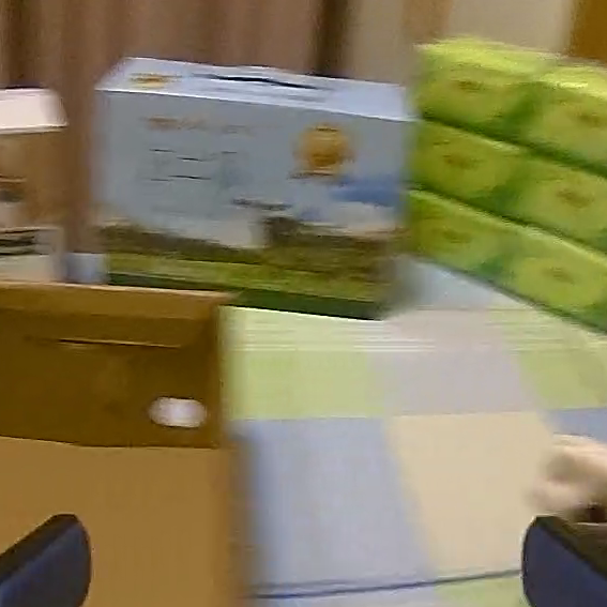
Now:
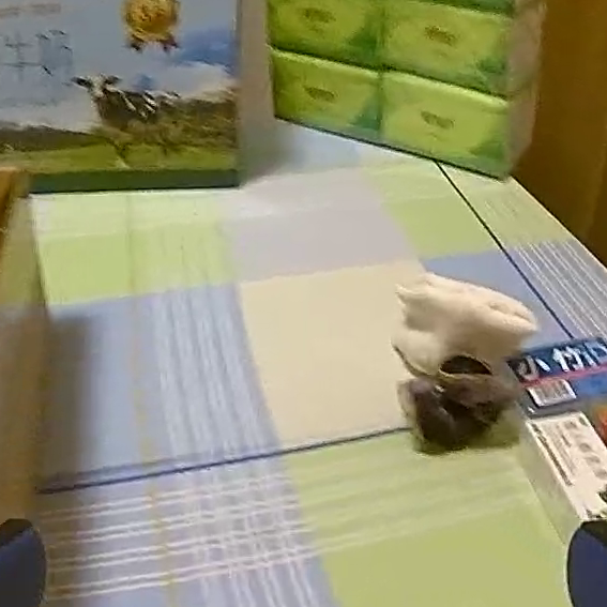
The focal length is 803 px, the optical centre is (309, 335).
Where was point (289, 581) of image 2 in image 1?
out of view
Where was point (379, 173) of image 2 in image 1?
[505, 320]
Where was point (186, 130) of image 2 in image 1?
[341, 261]
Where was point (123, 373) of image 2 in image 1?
[291, 493]
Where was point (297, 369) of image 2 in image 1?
[446, 506]
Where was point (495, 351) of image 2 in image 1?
out of view
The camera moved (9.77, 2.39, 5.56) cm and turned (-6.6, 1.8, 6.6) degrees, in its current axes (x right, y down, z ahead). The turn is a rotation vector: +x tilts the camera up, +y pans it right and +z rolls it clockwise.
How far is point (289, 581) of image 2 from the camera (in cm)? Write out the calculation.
Match in image 1: out of view, so can't triangulate
Depth: about 38.4 cm
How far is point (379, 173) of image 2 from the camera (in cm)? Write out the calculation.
Match in image 1: (505, 320)
Lens distortion: small
Corrected for the turn = (505, 320) rotated by (6.6, -1.8, -6.6) degrees = (472, 206)
Shift in x = 472 - 379 = 93 px
Pixels from centre = 472 - 309 = 163 px
Depth = (focal length * move right - pixels from centre * move ahead) / shift = (803 * 9.77 - 163 * 5.56) / 93 = (7845.31 - 906.28) / 93 = 6939.03 / 93 = 74.6 cm
